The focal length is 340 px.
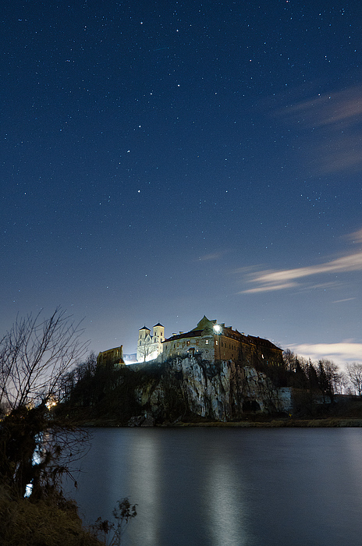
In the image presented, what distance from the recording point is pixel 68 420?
10328 millimetres

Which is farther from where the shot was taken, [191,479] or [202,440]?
[202,440]

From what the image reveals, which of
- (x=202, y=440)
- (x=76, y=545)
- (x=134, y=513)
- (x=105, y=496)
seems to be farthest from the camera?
(x=202, y=440)

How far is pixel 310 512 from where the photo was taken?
49.1ft

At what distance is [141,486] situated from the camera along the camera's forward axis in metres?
20.3

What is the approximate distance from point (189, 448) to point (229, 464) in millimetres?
12960

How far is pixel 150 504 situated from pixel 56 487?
591 cm

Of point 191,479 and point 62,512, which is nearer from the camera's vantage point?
point 62,512

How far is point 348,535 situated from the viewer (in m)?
12.2

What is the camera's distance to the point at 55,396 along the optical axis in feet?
30.9

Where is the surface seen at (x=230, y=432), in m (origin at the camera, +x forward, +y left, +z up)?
(62.41, -9.07, -29.20)

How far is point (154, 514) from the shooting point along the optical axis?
47.3 feet

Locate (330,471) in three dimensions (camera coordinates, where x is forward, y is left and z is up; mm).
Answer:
(24969, -10940, -14539)

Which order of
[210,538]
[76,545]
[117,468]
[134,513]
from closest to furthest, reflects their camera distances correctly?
[76,545] < [210,538] < [134,513] < [117,468]

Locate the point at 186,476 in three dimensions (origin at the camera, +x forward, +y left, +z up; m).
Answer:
(23.45, -0.35, -13.98)

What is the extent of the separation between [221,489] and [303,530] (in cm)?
755

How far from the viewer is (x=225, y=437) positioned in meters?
51.7

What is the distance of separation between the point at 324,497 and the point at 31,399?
54.6ft

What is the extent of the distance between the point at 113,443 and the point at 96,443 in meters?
2.75

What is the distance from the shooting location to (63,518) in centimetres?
910

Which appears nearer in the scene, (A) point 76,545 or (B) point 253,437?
(A) point 76,545

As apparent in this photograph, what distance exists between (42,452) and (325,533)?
10494mm

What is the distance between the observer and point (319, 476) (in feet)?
75.6
